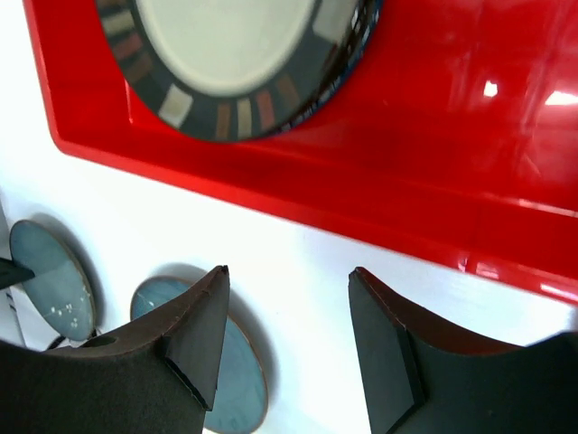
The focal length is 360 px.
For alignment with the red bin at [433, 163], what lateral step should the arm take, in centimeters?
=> 9.6 cm right
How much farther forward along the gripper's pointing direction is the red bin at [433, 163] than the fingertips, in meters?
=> 0.102 m
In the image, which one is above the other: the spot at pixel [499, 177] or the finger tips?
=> the spot at pixel [499, 177]
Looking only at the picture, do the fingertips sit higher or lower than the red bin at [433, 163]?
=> lower
